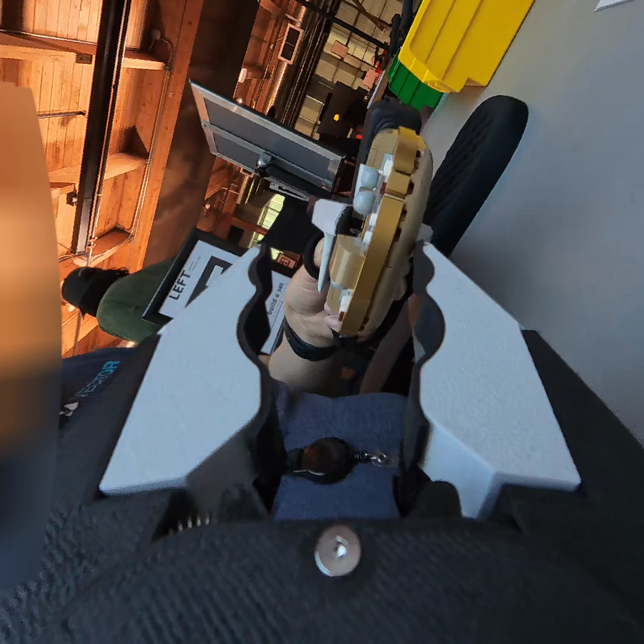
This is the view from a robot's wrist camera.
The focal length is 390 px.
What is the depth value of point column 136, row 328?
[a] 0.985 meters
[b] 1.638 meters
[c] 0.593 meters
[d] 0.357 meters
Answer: a
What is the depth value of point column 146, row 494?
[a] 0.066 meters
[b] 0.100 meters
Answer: a
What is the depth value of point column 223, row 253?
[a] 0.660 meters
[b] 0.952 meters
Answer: b
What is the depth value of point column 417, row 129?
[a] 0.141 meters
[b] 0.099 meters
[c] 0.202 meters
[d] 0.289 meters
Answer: d
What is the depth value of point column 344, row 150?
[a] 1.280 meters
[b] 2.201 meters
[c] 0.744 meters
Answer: b
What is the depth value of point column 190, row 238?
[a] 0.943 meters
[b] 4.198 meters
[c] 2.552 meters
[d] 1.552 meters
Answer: a
